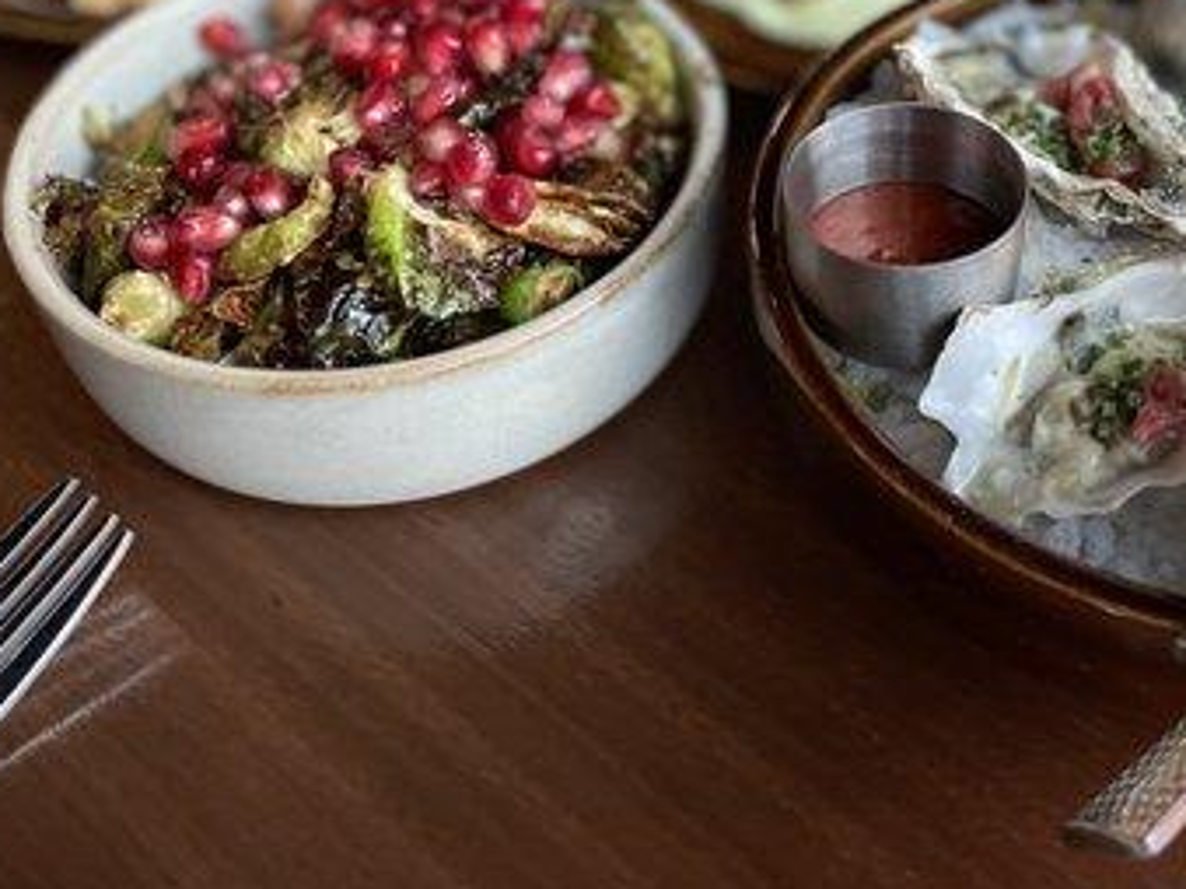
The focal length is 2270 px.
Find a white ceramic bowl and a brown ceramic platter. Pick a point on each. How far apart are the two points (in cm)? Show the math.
White ceramic bowl: pixel (404, 397), depth ~ 52.1 cm
Brown ceramic platter: pixel (1163, 617), depth ~ 46.7 cm
Gap in the image plane ~ 17.1 cm
Depth gap = 52.1 - 46.7 = 5.4 cm
Total distance = sqrt(gap in the image plane**2 + depth gap**2) = sqrt(17.1**2 + 5.4**2) = 17.9 cm
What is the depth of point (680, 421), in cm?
57.8
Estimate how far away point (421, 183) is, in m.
0.56
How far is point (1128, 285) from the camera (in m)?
0.53
